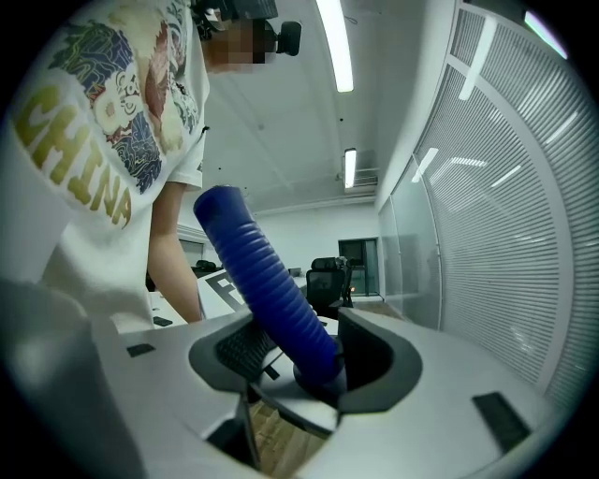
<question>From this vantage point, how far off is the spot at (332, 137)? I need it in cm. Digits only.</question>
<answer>261.8</answer>
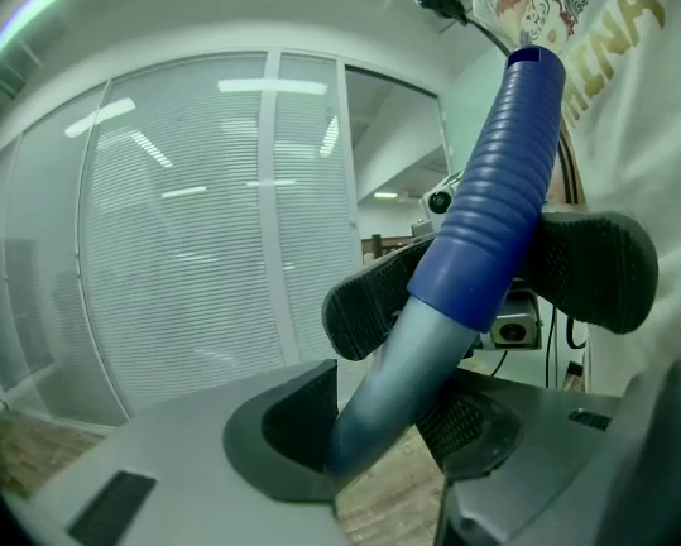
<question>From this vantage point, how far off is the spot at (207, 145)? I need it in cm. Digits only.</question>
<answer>83.2</answer>
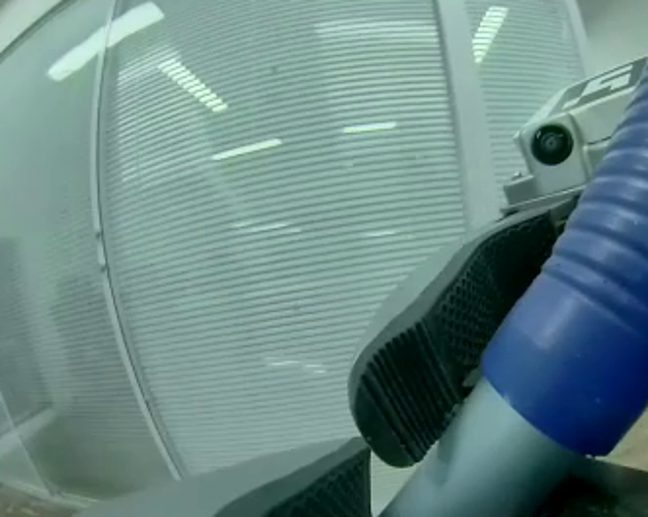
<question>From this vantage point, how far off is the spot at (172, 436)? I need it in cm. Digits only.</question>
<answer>104.0</answer>
